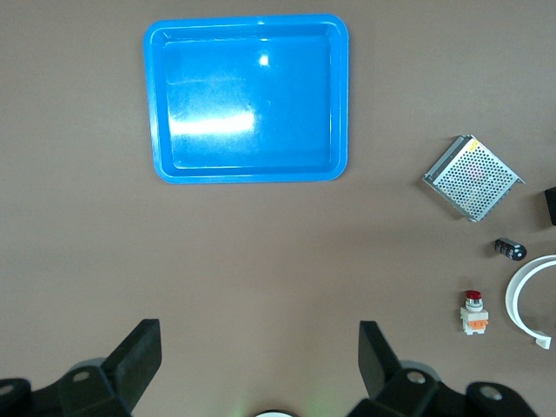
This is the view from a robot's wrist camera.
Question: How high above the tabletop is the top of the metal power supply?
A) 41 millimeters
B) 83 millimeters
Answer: A

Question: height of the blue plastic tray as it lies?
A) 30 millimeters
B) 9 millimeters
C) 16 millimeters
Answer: A

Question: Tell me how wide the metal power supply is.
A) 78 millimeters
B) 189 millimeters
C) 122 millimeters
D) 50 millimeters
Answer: C

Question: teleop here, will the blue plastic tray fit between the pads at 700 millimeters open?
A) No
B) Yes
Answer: B

